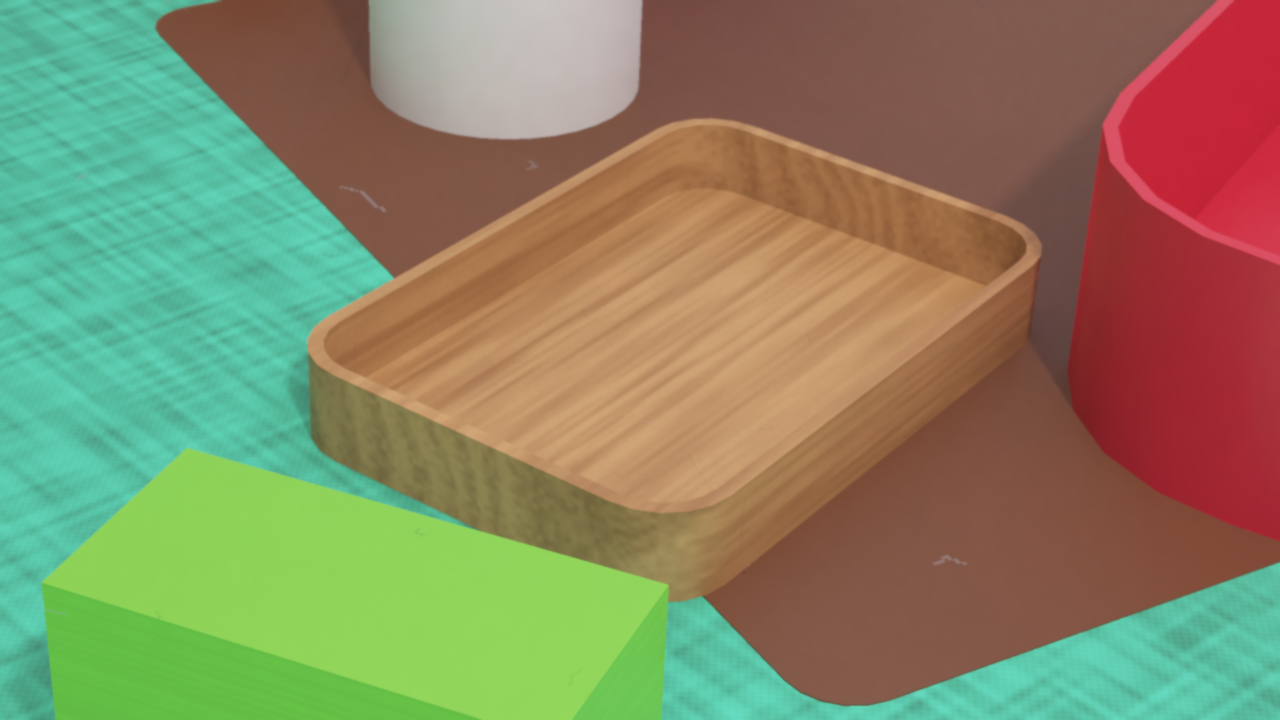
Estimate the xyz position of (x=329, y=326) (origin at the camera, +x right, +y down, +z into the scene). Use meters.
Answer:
(-0.054, -0.006, 0.450)

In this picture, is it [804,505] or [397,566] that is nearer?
[397,566]

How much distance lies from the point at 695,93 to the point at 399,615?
0.259 m

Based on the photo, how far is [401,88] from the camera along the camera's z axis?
557 millimetres

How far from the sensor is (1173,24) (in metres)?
0.619

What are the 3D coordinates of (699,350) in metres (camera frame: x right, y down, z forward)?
(0.011, -0.002, 0.476)

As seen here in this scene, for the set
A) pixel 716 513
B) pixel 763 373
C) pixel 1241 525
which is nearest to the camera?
pixel 716 513

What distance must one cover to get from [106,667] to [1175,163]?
0.249m

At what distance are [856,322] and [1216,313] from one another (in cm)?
8.2

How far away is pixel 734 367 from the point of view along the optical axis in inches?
18.56

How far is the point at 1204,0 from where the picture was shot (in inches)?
24.89

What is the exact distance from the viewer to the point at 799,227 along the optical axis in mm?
518

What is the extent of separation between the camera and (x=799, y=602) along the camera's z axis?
1.366 feet

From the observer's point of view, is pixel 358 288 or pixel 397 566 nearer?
pixel 397 566

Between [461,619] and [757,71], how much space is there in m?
0.273

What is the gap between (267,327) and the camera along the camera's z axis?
484mm

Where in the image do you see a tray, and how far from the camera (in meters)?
(673, 350), 0.476 meters

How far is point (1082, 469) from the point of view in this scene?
0.453m
